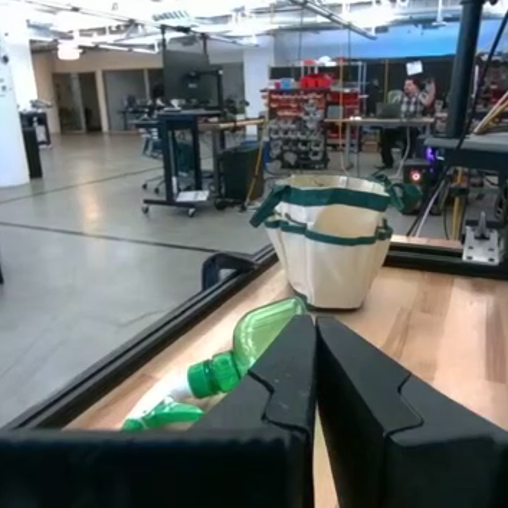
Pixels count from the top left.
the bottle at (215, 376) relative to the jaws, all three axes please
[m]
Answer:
0.059 m left, 0.177 m down, 0.237 m forward
